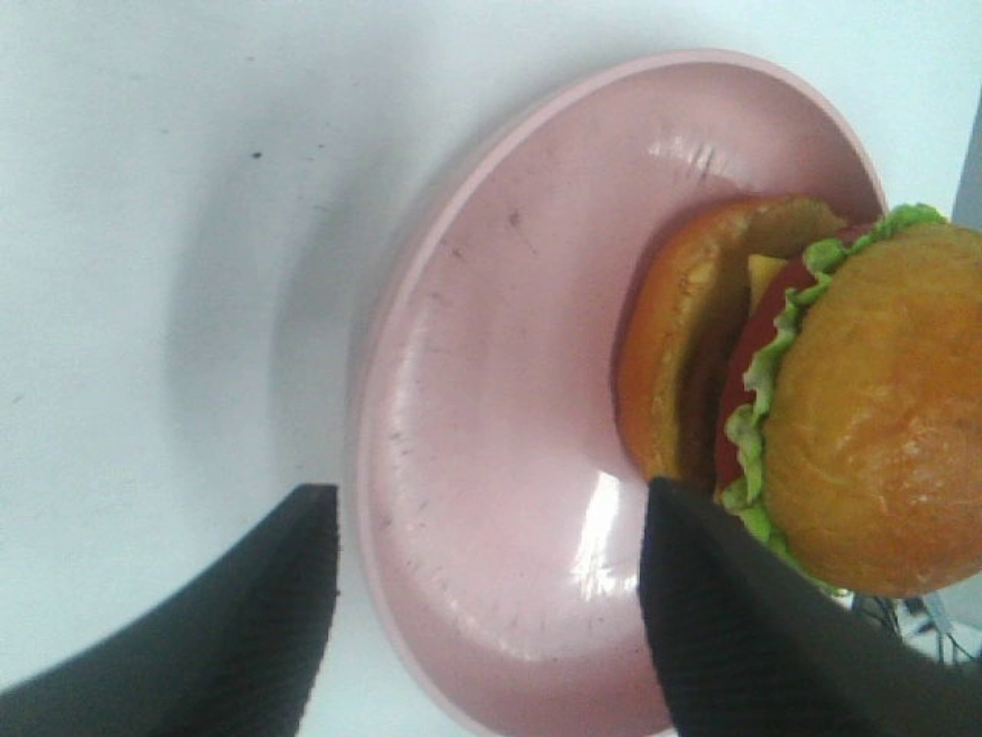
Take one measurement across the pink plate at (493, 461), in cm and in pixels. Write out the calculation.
Real span ~ 17.5 cm
Edge pixels: (447, 699), (716, 52)
Span in the image = sqrt((716 - 447)**2 + (699 - 52)**2) = 701 px
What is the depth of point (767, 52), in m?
0.254
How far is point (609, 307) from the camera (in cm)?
22.9
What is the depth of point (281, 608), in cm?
8.9
